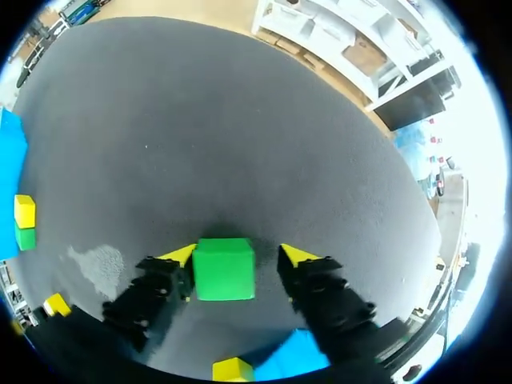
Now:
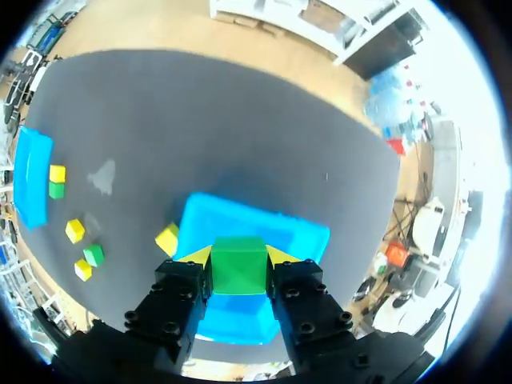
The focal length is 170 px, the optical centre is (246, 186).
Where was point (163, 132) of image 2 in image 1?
[248, 231]
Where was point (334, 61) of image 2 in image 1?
[367, 106]
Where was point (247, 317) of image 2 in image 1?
out of view
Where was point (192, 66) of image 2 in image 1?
[312, 91]
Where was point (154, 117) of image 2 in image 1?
[225, 184]
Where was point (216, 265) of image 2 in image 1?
moved
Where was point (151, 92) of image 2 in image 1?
[222, 114]
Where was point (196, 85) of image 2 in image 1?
[324, 137]
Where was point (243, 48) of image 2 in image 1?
hidden
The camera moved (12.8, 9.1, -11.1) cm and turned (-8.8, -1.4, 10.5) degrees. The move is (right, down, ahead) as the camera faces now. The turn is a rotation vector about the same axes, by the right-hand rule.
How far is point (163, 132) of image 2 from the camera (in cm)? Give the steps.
Same point in image 1: (248, 231)
Lens distortion: too large to triangulate
Estimated depth: about 21.7 cm
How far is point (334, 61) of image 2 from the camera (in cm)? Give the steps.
Same point in image 1: (367, 106)
Lens distortion: too large to triangulate
Estimated depth: about 96.3 cm
